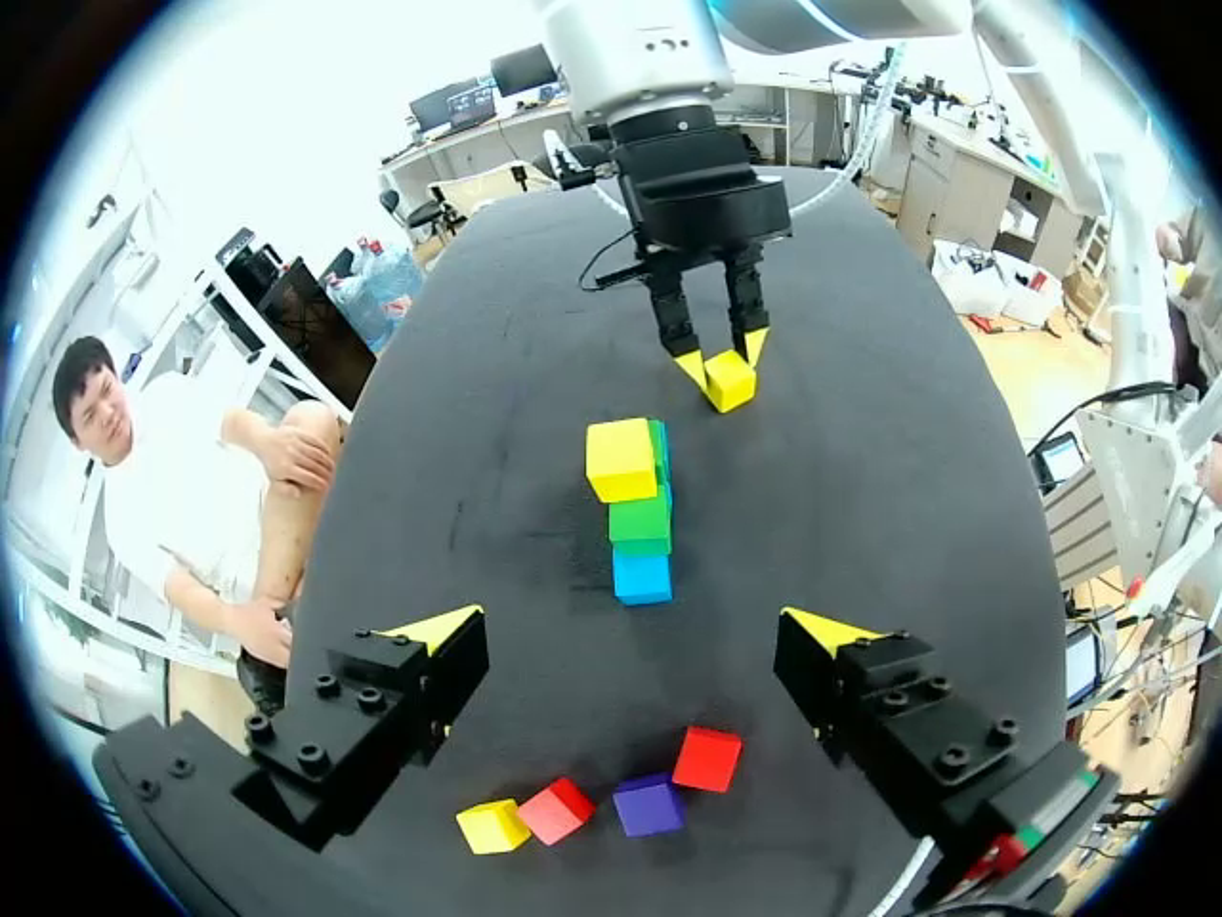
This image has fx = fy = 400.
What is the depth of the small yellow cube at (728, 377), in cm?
29.6
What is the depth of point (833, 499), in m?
0.250
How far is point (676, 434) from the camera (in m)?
0.295
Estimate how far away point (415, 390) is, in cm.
37.5
